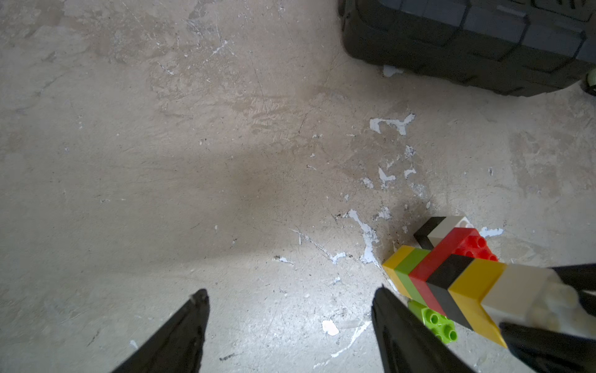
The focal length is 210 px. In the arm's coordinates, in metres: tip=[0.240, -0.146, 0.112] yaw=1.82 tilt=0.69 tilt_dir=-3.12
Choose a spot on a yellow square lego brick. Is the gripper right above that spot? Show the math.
Yellow square lego brick: at (470, 288)
Spot straight below the gripper: (276, 263)
Error right in the image: about 0.111 m
Error up in the image: about -0.003 m
Image right, in the arm's axes = (cos(yaw), sin(yaw)) = (cos(1.82), sin(1.82)) = (-0.247, 0.969)
Image up, in the arm's axes = (-sin(yaw), cos(yaw)) = (-0.969, -0.247)
Move = error right * image right + error up * image up = 0.111 * (-0.247, 0.969) + (-0.003) * (-0.969, -0.247) = (-0.025, 0.108) m
Goal = tip + move = (0.240, -0.146) + (-0.025, 0.108) = (0.215, -0.038) m
Length of the move = sqrt((-0.025)^2 + 0.108^2) = 0.111 m
Lined up (within 0.02 m)? 0.111 >= 0.02, so no
